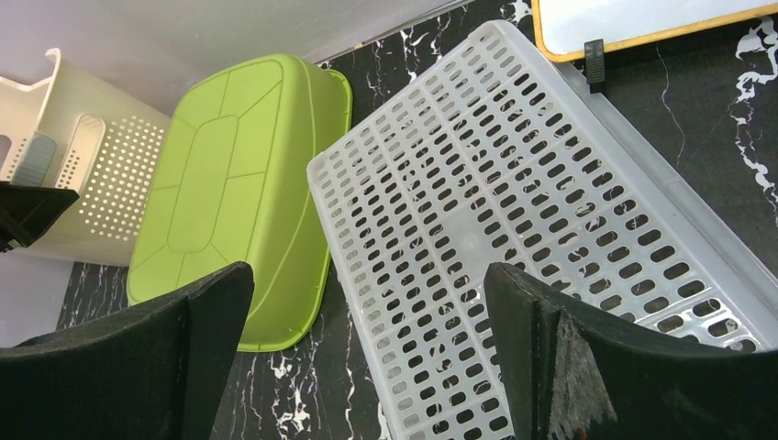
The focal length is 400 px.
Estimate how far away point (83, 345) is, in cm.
6.9
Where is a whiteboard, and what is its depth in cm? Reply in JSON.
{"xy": [630, 23], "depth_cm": 29.2}
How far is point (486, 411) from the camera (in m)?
0.212
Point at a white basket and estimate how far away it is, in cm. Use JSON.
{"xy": [106, 128], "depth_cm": 50.7}
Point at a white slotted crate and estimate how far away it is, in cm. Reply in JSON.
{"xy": [482, 174], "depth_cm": 24.9}
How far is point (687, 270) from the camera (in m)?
0.183
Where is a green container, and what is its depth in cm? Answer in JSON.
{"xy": [263, 115], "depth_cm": 42.3}
